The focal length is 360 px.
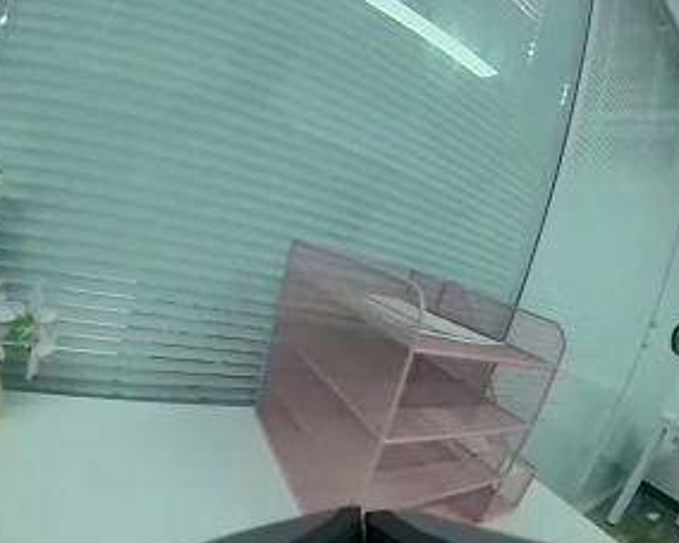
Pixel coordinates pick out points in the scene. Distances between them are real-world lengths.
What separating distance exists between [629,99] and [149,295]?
1.404m

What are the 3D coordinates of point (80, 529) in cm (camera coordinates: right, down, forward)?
(-24.3, 22.0, 23.7)

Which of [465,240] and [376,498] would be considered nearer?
[376,498]

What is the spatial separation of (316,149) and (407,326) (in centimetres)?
38.2

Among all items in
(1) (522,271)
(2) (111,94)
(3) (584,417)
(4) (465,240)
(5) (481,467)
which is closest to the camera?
(5) (481,467)

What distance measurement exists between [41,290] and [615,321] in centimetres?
159.1

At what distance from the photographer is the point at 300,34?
20.30 inches

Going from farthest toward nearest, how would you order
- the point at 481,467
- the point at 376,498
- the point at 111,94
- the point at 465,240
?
the point at 465,240 → the point at 111,94 → the point at 481,467 → the point at 376,498

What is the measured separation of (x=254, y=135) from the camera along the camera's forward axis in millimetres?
517

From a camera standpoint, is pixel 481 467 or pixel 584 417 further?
pixel 584 417

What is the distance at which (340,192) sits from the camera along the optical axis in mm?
588

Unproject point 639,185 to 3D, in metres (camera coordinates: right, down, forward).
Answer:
(1.029, -0.344, 1.036)

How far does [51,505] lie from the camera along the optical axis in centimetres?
24.9

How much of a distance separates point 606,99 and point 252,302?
43.18 inches

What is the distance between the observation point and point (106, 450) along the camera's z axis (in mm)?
351

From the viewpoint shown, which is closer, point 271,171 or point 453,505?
point 453,505

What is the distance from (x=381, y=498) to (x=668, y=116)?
172.3 cm

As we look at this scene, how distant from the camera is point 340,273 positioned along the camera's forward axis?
38.2cm

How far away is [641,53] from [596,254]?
2.484 ft

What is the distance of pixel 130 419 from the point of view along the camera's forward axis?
0.423m

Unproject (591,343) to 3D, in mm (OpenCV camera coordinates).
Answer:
(865, 220, 1053)

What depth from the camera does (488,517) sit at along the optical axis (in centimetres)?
38.2

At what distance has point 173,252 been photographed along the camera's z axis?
496 millimetres
